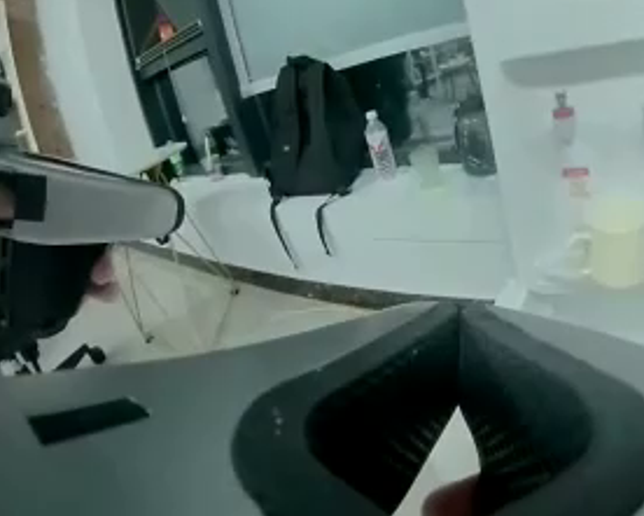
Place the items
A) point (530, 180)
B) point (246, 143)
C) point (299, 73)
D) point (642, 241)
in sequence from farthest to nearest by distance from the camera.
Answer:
point (246, 143) → point (299, 73) → point (530, 180) → point (642, 241)

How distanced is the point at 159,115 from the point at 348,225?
5.502 ft

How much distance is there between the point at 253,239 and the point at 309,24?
2.730ft

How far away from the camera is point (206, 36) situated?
1372mm

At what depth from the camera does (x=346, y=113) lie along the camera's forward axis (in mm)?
1114

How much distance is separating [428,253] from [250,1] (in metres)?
1.209

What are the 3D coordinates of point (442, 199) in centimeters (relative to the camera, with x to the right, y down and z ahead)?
(29.5, -13.8, 85.4)

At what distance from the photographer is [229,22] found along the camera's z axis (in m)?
1.349

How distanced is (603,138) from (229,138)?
1814 mm

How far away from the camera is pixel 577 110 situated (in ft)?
1.029

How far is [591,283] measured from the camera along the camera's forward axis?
1.236ft

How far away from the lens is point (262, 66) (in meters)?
1.396

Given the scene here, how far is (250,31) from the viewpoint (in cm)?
133.0

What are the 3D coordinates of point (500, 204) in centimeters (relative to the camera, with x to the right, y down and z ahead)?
(39.5, -10.6, 72.9)

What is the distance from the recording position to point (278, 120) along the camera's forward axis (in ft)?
4.063

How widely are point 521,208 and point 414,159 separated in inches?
21.23

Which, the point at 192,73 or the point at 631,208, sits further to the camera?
the point at 192,73

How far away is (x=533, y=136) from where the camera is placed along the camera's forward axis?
0.362 meters

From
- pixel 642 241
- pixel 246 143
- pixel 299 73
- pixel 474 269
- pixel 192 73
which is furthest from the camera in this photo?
pixel 192 73

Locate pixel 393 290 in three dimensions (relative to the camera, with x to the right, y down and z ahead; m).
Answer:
(0.210, 0.104, 1.110)

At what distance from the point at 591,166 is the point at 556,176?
0.049 meters

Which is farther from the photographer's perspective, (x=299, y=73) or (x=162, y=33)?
(x=162, y=33)

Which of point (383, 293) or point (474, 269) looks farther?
point (383, 293)
